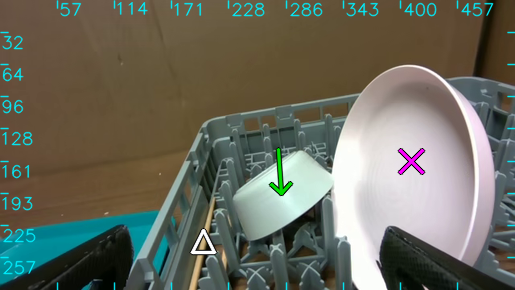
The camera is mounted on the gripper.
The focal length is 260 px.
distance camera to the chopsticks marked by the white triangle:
320 mm
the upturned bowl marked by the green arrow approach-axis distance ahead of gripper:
126 mm
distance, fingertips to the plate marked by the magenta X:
177 mm
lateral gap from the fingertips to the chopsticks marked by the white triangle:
64 mm left
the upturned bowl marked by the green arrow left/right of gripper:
right
